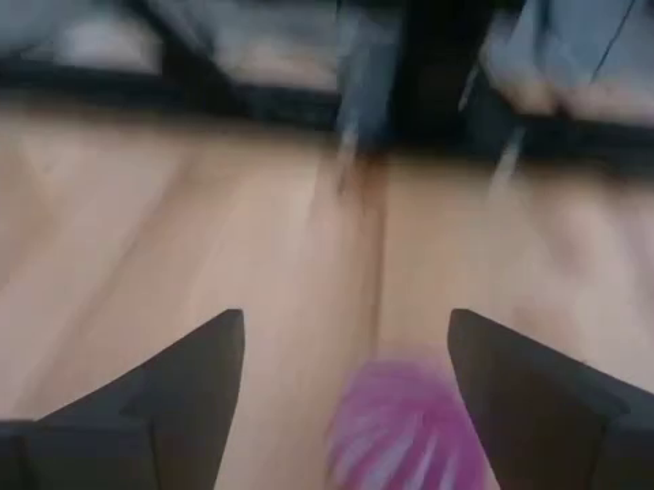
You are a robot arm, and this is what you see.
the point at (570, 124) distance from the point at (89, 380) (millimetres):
346
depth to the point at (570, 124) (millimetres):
328
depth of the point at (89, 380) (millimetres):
177
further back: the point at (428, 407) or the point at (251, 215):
point at (251, 215)
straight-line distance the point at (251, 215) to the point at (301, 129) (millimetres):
92
